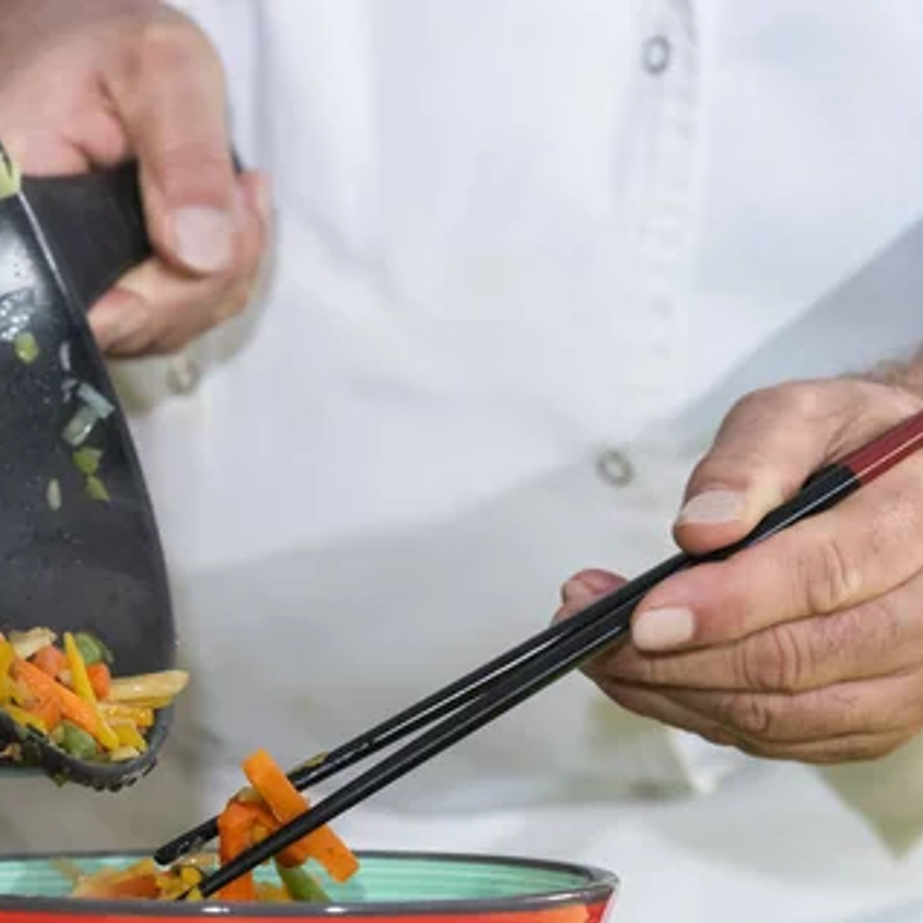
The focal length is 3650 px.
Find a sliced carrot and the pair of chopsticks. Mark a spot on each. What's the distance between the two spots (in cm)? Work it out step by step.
Sliced carrot: pixel (294, 808), depth ~ 94.7 cm
Pair of chopsticks: pixel (538, 660), depth ~ 96.9 cm
Difference across the image ~ 7.5 cm
Depth difference = 96.9 - 94.7 = 2.2 cm
Total distance = sqrt(difference across the image**2 + depth difference**2) = sqrt(7.5**2 + 2.2**2) = 7.8 cm
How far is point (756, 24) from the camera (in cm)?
129.7
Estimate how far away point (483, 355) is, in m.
1.303
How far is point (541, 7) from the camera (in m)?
1.291
